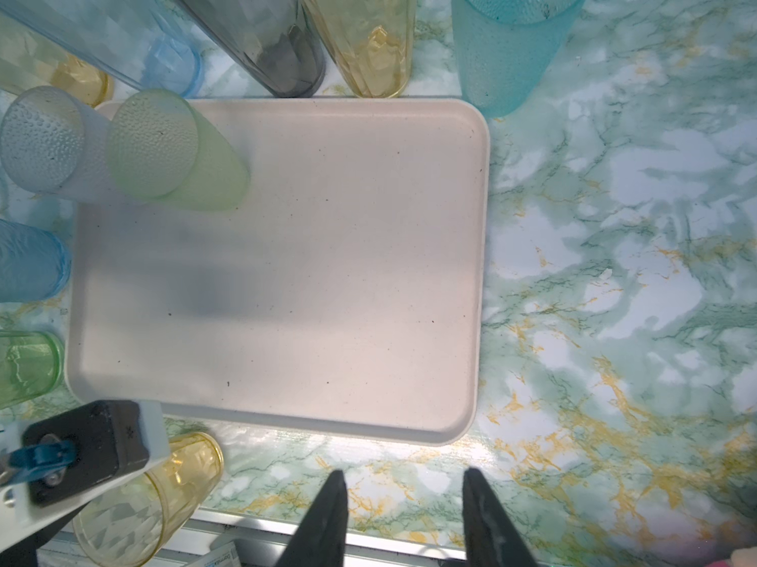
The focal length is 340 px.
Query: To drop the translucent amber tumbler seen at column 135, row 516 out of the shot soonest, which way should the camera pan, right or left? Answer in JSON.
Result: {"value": "right"}
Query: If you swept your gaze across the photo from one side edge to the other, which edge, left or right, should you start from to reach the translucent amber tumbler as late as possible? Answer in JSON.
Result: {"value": "right"}
